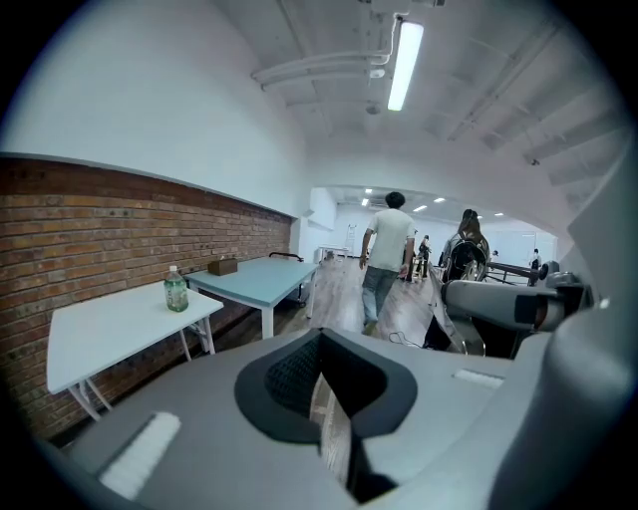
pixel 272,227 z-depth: 2.16 meters.
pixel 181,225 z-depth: 0.85 meters.
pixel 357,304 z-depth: 2.46 meters.
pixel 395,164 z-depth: 2.33 meters.
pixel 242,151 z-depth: 1.14 meters.
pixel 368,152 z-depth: 2.41 meters.
